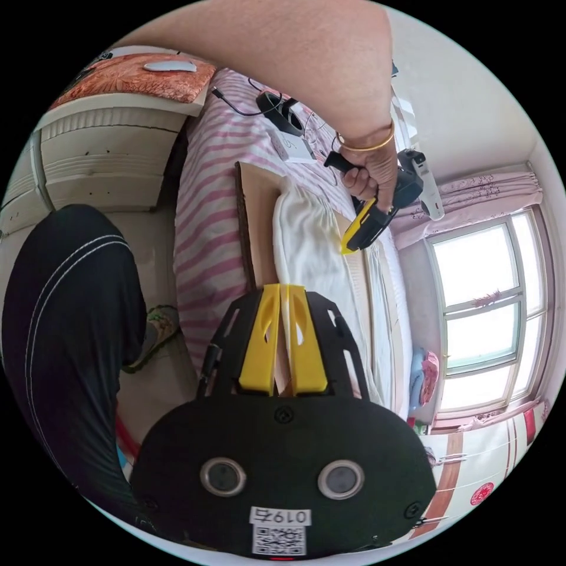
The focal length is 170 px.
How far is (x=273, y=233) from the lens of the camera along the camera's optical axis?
0.908ft

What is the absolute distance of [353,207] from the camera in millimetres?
856

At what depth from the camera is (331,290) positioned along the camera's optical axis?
40.6 cm

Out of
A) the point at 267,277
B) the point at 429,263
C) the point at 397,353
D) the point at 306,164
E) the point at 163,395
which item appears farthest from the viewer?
the point at 429,263

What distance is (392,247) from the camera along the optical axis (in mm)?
1917

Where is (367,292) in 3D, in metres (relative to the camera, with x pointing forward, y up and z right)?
(0.678, -0.021, 0.372)

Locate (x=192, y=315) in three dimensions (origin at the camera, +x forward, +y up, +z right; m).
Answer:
(0.408, -0.075, -0.245)

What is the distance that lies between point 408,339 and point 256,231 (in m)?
2.622

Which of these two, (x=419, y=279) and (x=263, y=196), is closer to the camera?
(x=263, y=196)

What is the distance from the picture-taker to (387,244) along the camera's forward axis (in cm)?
156.4

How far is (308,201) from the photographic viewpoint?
0.350 m

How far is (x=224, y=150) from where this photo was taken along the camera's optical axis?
0.983 feet

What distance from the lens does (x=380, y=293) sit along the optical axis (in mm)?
843

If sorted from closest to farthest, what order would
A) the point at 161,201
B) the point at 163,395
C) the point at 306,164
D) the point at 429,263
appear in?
the point at 306,164, the point at 163,395, the point at 161,201, the point at 429,263

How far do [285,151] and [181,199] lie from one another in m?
0.341

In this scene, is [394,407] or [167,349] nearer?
[167,349]

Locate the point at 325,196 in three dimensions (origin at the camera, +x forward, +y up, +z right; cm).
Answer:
(59.0, 36.3, 16.9)

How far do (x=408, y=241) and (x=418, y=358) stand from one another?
1.862 meters

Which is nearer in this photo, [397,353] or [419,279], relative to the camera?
[397,353]

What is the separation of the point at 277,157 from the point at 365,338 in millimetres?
643

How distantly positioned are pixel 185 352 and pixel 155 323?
281 mm

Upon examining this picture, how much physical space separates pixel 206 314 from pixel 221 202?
0.237m

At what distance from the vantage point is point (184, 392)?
2.461 ft
